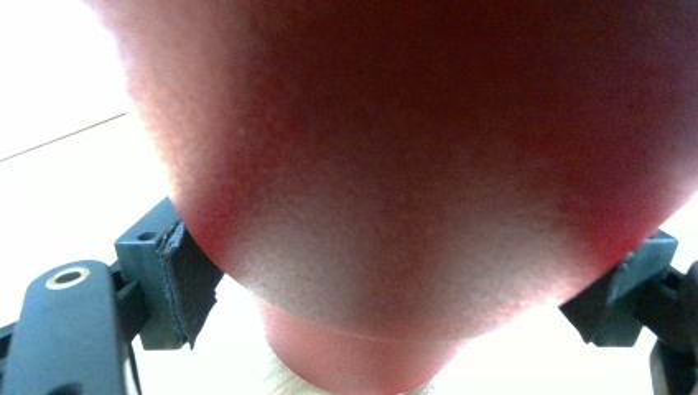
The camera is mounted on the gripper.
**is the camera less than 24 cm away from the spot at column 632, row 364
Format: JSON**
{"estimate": true}

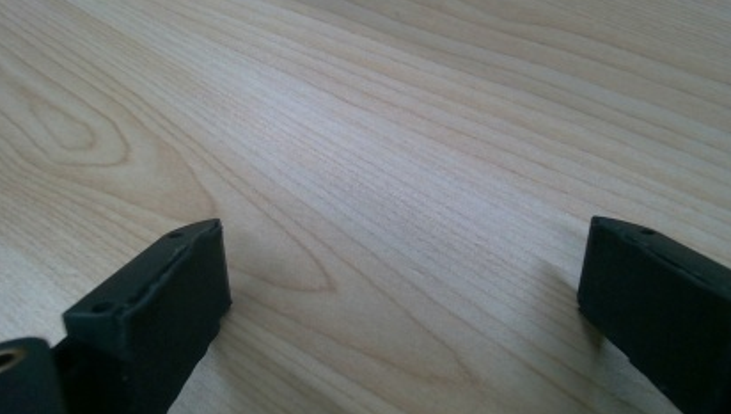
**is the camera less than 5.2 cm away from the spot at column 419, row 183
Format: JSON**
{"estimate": false}

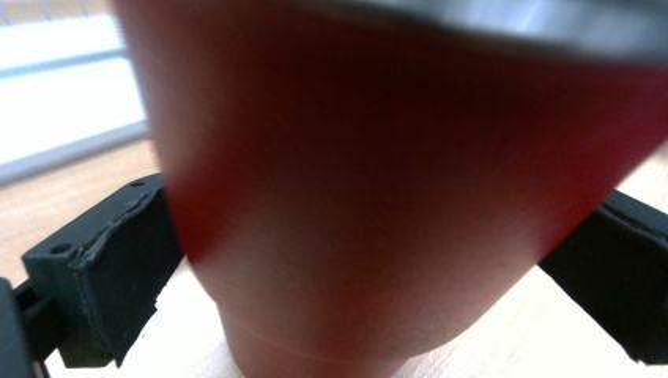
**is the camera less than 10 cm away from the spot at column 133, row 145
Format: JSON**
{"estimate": false}

